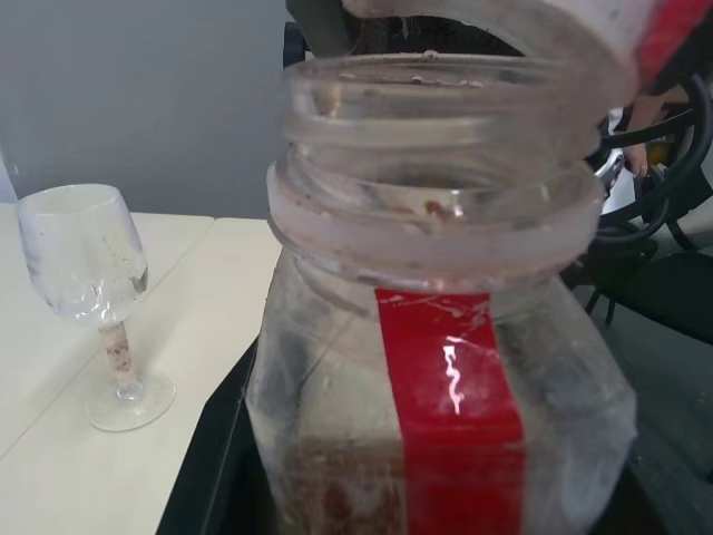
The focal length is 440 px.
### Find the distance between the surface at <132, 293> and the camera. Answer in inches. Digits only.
11.4

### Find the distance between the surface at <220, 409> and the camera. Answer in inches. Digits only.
2.7

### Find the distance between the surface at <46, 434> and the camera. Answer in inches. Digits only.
12.8

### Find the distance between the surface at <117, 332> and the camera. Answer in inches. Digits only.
12.5

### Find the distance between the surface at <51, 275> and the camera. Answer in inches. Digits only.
10.2

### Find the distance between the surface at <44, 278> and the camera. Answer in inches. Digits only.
10.2

